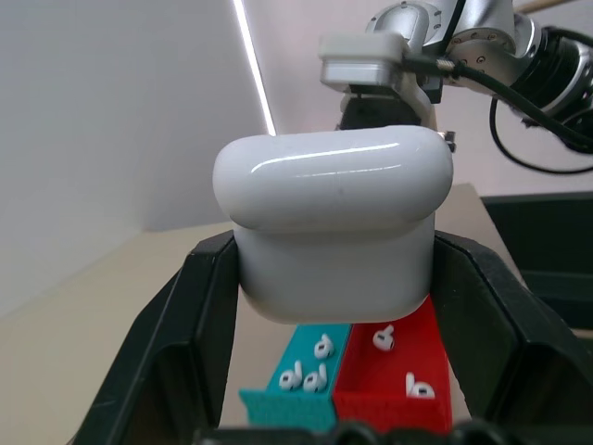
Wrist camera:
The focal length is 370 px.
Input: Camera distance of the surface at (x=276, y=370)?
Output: Its depth is about 12.1 inches.
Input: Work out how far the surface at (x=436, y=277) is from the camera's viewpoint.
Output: About 3.6 inches.
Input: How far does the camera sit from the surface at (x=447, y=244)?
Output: That's 3.4 inches.
